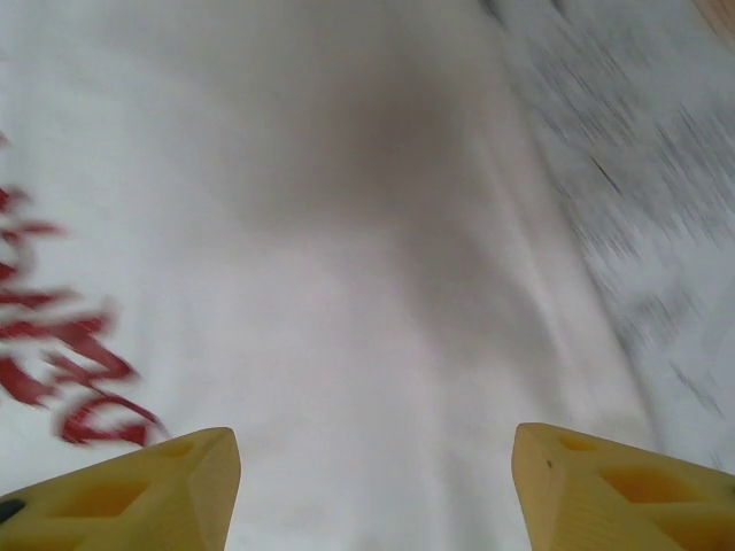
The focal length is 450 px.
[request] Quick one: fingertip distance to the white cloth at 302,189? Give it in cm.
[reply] 9.5 cm
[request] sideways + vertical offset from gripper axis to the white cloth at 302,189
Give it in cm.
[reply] left by 2.5 cm; up by 3.2 cm
